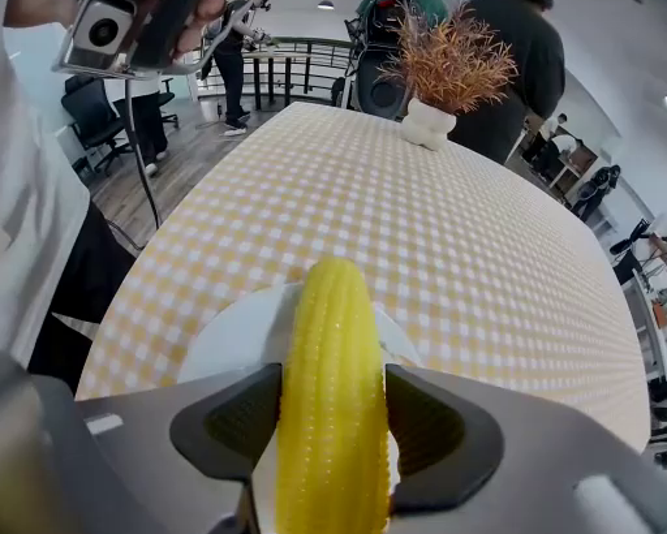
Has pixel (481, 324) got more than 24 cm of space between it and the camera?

No

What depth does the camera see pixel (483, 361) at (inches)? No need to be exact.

6

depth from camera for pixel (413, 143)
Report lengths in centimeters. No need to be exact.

35

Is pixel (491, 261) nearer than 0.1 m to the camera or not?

No

